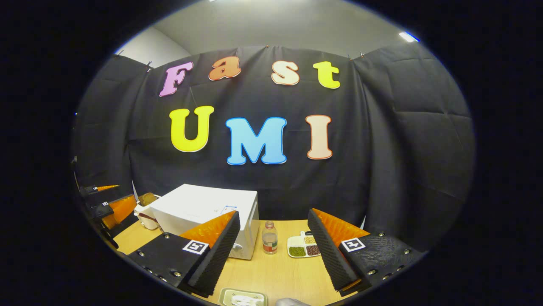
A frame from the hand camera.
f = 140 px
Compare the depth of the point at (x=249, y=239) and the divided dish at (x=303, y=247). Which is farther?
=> The divided dish at (x=303, y=247).
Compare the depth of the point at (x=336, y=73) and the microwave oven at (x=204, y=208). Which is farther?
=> The point at (x=336, y=73).
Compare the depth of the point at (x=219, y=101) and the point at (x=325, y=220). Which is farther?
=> The point at (x=219, y=101).
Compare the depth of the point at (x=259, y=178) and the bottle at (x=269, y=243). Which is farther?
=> The point at (x=259, y=178).
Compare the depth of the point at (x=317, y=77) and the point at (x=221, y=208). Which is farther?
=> The point at (x=317, y=77).
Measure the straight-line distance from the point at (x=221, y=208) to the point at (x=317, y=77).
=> Approximately 102.2 cm.
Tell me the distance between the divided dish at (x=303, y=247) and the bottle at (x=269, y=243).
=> Approximately 18.0 cm.
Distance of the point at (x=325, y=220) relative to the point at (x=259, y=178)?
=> Approximately 71.4 cm.
